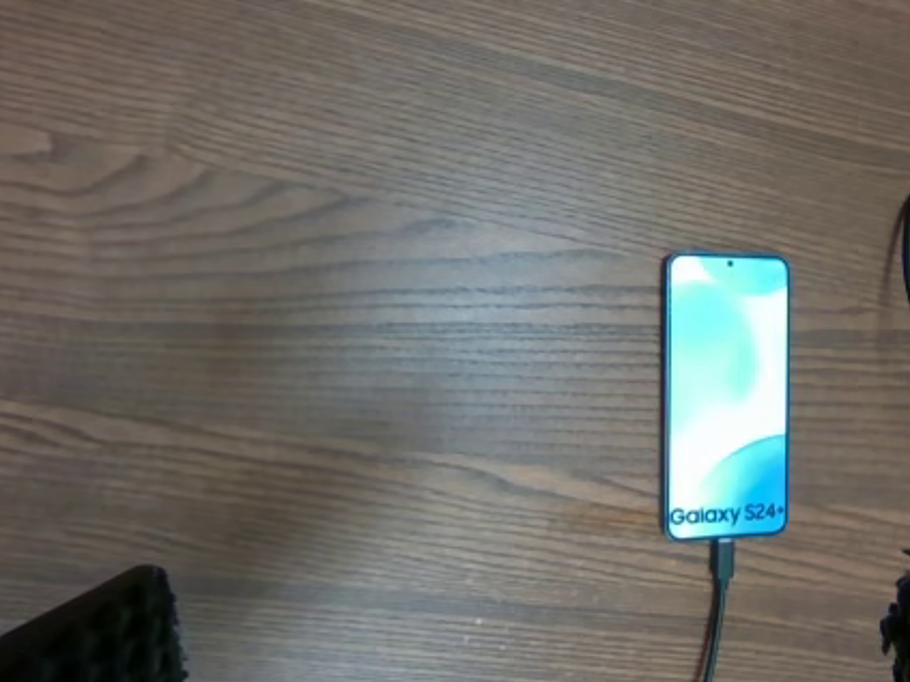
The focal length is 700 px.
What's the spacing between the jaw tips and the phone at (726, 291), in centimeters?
32.2cm.
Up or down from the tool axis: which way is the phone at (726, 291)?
Down.
